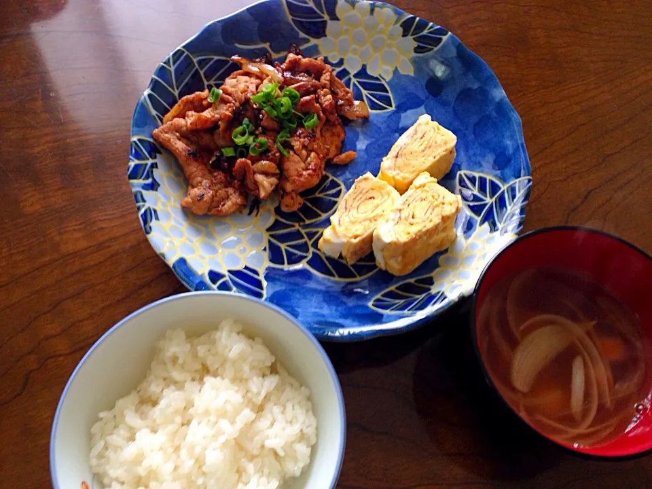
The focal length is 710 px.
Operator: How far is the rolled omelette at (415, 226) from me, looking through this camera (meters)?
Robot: Estimated at 0.389 m.
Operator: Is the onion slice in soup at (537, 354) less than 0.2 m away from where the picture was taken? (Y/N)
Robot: N
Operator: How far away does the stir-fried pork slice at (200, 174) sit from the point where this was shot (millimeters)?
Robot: Looks like 411 mm.
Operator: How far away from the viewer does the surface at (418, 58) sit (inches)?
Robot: Maybe 17.9 in.
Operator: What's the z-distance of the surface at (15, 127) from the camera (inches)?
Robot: About 16.6 in from the camera.
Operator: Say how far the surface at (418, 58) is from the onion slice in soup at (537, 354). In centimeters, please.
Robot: 21.2 cm
